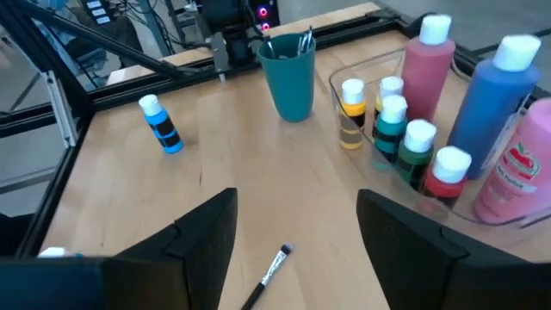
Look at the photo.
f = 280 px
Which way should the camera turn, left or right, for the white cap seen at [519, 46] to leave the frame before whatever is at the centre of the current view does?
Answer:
left
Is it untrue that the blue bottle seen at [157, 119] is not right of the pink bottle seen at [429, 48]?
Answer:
no
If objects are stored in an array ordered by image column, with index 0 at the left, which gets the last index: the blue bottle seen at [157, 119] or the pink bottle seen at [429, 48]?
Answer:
the pink bottle
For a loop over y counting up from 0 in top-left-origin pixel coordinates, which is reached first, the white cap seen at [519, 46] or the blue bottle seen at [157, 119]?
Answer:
the white cap
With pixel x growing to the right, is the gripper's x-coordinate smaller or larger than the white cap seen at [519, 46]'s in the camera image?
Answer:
smaller
